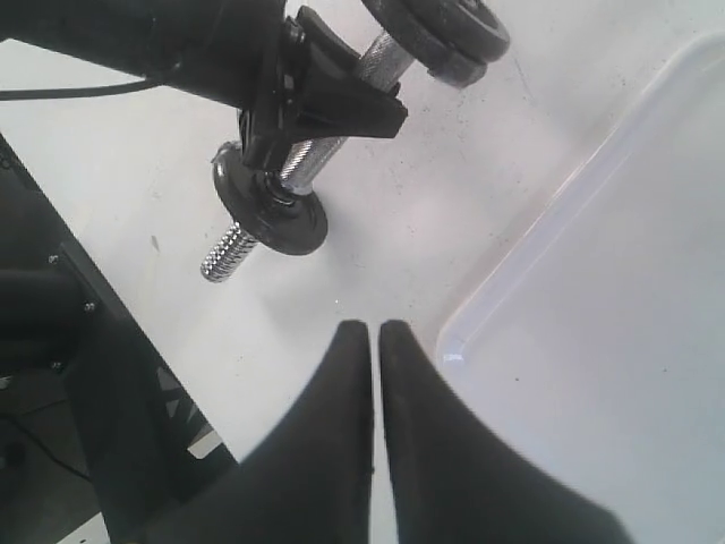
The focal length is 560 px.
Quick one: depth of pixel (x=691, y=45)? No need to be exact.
Around 317mm.

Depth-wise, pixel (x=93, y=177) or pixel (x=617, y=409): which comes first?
Going with pixel (x=617, y=409).

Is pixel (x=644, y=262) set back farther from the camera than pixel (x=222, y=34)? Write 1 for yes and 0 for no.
1

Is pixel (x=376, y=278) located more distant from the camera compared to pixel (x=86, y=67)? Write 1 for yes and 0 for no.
0

